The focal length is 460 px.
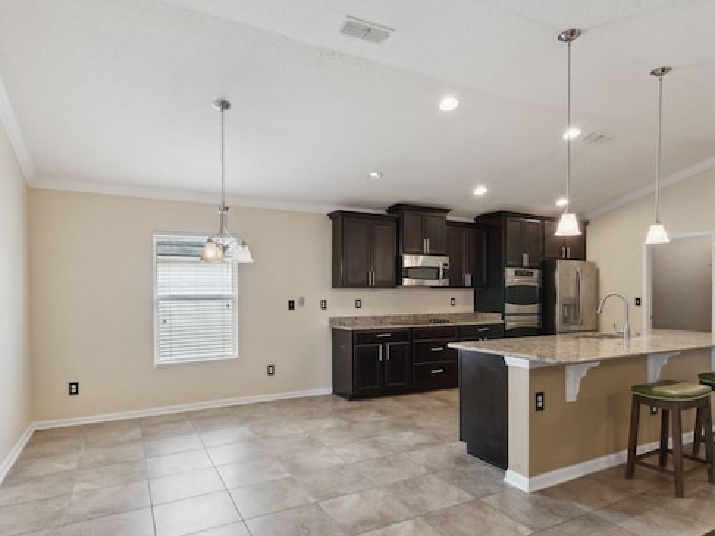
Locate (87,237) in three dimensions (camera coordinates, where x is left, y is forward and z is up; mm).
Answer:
(2661, 4567, 300)

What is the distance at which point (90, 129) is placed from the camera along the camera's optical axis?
3617mm

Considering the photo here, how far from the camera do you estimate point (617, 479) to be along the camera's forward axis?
3.05 metres

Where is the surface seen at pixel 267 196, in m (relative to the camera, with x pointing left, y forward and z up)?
(1.02, 5.24, 0.81)

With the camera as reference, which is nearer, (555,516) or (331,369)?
(555,516)

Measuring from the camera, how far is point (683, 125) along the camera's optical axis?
14.2ft

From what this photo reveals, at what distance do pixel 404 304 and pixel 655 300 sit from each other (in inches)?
185

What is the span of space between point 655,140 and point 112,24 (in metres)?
4.91

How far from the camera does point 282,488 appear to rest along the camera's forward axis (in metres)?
2.99

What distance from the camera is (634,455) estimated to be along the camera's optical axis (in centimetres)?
306

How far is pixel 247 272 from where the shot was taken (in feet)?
17.3

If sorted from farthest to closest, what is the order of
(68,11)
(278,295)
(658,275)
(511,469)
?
1. (658,275)
2. (278,295)
3. (511,469)
4. (68,11)

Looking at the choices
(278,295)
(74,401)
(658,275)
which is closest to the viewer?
(74,401)

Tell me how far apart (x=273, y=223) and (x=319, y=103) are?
7.19 ft

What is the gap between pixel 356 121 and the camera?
378 cm

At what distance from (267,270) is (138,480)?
270cm

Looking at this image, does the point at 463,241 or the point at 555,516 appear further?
the point at 463,241

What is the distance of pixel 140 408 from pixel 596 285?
20.6 ft

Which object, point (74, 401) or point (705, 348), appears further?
point (74, 401)

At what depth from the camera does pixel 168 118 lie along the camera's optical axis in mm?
3526

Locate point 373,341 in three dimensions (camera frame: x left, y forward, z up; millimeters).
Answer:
(-194, 5389, -876)

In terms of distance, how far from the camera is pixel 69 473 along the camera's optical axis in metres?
3.28

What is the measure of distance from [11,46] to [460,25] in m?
2.57
